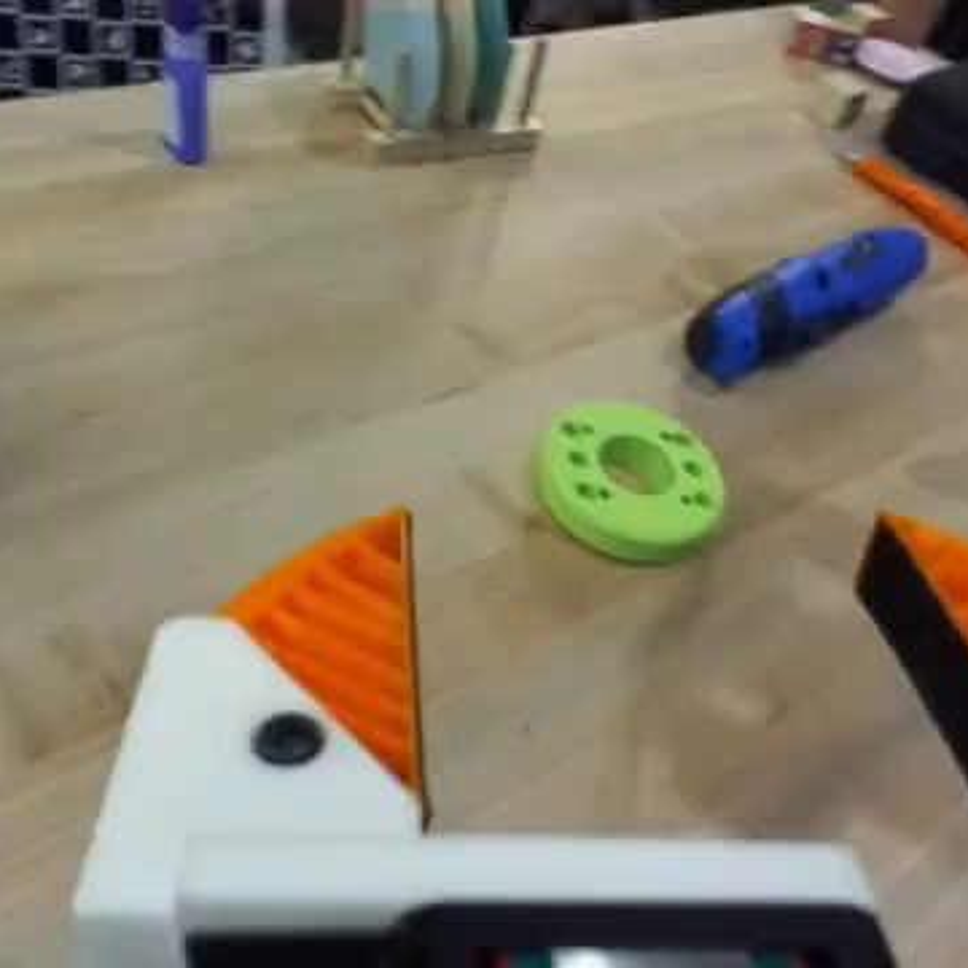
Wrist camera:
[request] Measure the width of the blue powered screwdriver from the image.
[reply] 0.051m.
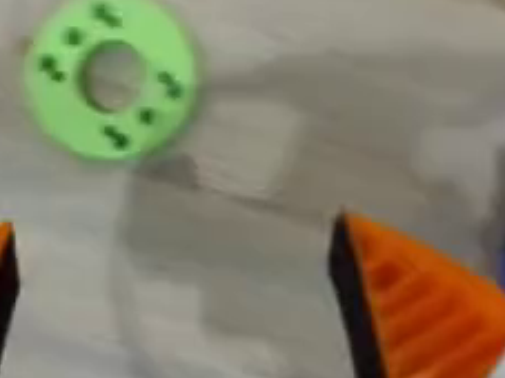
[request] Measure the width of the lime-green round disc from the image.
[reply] 0.089m.
